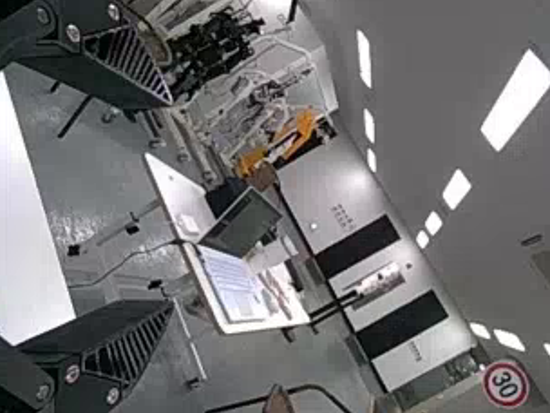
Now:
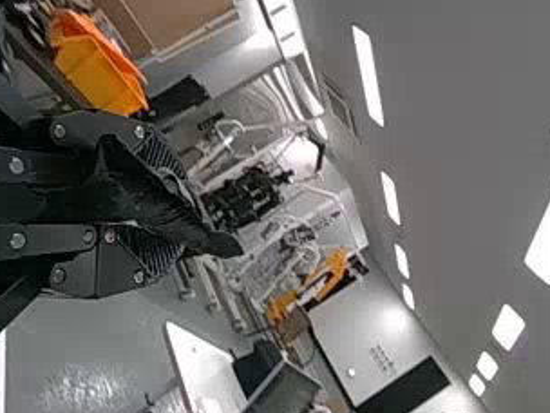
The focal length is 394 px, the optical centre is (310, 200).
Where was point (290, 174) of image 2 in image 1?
[260, 24]
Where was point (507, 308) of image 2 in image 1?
[458, 173]
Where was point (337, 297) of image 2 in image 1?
[304, 158]
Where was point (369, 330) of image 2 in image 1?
[333, 190]
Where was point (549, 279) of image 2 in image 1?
[498, 147]
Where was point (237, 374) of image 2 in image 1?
[209, 203]
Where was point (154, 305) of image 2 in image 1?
[127, 151]
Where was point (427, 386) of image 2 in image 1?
[380, 240]
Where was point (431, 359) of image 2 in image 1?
[386, 217]
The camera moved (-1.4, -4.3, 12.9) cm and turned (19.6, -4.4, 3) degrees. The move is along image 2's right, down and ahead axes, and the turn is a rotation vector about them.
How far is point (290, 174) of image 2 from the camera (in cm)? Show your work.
In image 1: (260, 24)
Lens distortion: small
Corrected for the turn = (260, 24) rotated by (-19.6, 4.4, -3) degrees = (289, 172)
Disparity in y = 172 − 174 = -2 px, too small to triangulate
Estimated depth ≈ 332.2 cm
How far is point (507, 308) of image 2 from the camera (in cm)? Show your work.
In image 1: (458, 173)
Lens distortion: small
Corrected for the turn = (458, 173) rotated by (-19.6, 4.4, -3) degrees = (501, 303)
Disparity in x = 501 − 507 = -6 px, too small to triangulate
Estimated depth ≈ 434.8 cm
